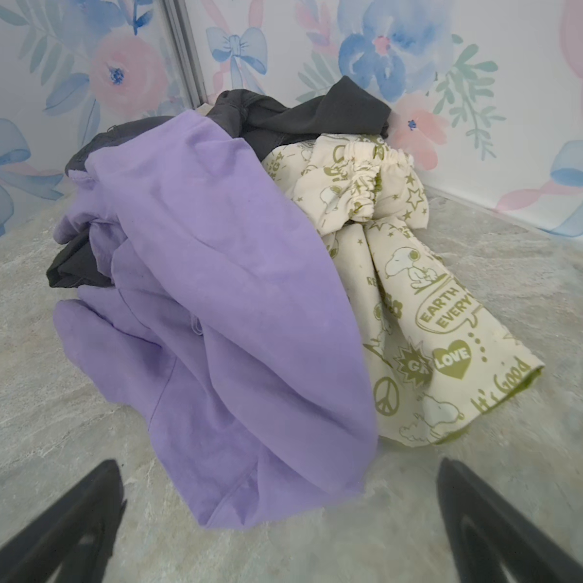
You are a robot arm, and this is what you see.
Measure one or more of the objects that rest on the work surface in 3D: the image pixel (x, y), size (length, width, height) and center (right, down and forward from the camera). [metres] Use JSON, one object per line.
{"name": "purple cloth garment", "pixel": [227, 322], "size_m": [0.321, 0.243, 0.147], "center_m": [-0.088, 0.010, 0.290]}

